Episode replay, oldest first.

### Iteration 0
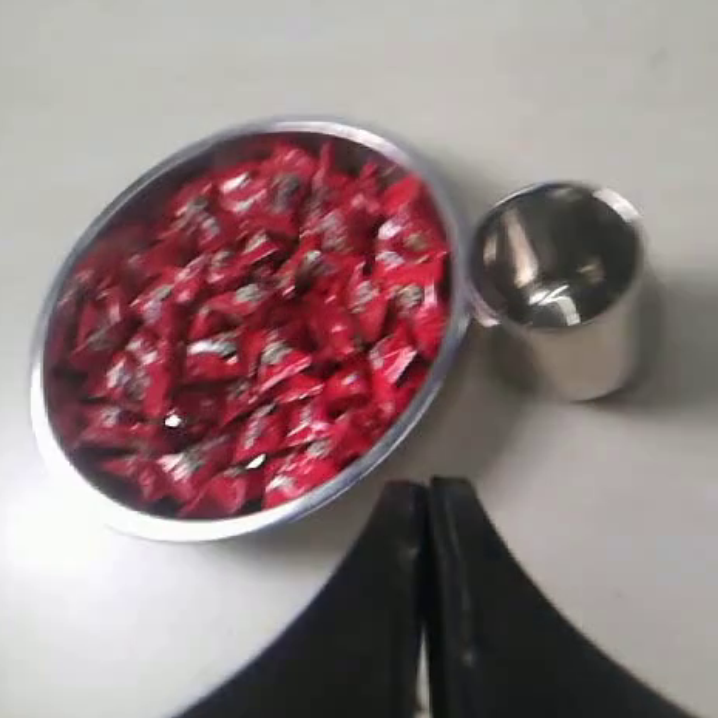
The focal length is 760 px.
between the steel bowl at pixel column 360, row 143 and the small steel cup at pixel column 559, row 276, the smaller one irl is the small steel cup.
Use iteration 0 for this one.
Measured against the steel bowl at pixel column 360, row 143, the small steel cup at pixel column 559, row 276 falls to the right in the image.

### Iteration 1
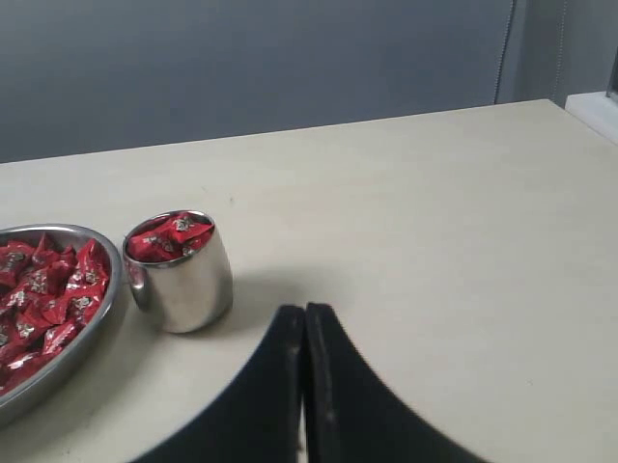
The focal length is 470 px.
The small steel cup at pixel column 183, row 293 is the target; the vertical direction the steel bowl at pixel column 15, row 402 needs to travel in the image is up.
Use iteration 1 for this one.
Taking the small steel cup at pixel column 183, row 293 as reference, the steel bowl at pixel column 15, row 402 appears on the left side in the photo.
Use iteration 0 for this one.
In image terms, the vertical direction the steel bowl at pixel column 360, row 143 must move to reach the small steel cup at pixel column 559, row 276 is down.
